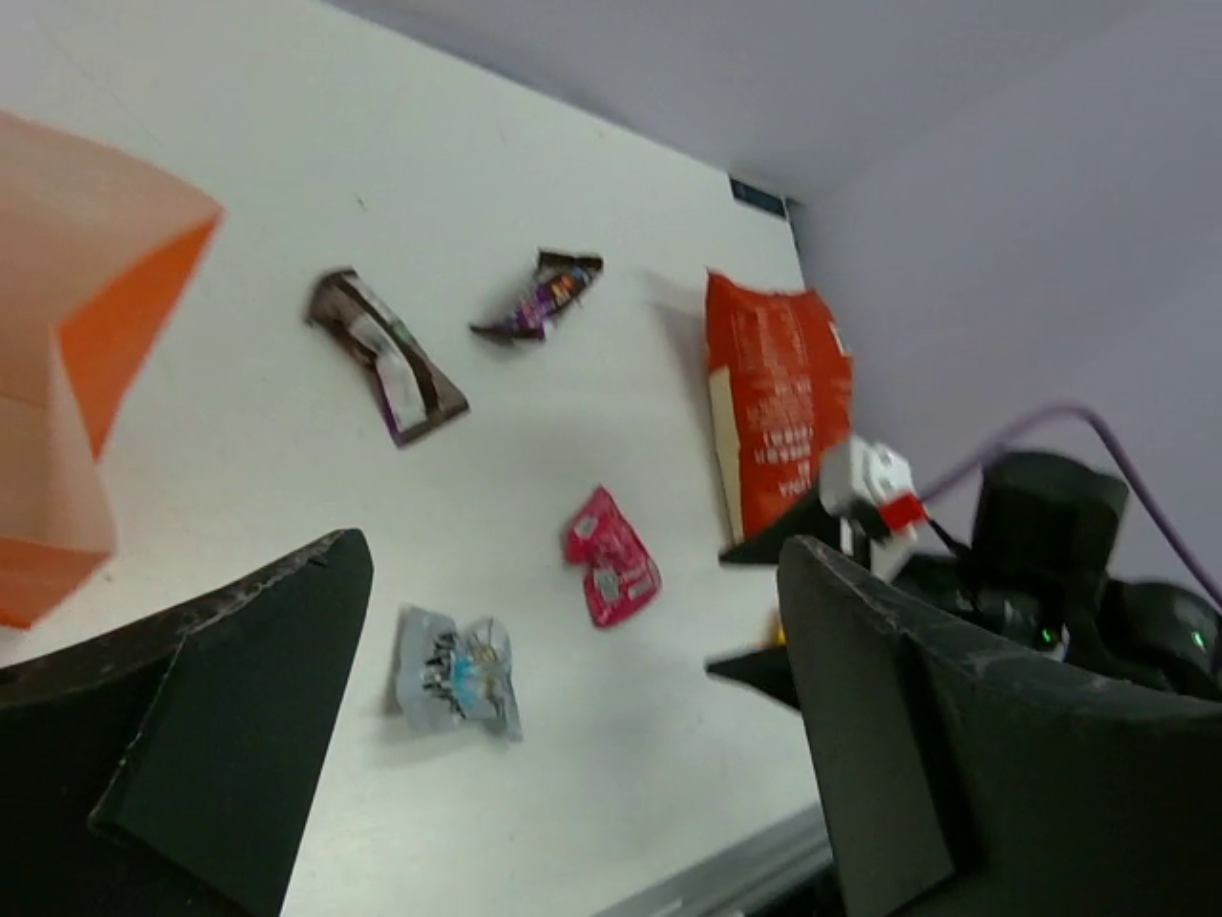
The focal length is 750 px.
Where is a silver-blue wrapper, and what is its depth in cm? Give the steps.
Position in the image: (459, 671)
Opposite edges: (395, 666), (509, 678)
Apparent size = √((509 − 395)² + (678 − 666)²) = 115 px
Actual size ≈ 7.9 cm
Distance = focal length × actual size ÷ apparent size = 750 × 7.9 ÷ 115 = 51.5 cm
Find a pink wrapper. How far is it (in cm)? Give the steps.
Position in the image: (611, 554)
Opposite edges: (575, 516), (637, 612)
Apparent size = √((637 − 575)² + (612 − 516)²) = 114 px
Actual size ≈ 9.4 cm
Distance = focal length × actual size ÷ apparent size = 750 × 9.4 ÷ 114 = 61.8 cm
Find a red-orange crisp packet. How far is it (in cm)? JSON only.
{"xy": [776, 402], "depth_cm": 69.1}
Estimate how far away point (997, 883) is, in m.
0.072
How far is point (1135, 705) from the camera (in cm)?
6.3
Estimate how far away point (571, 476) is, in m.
0.618
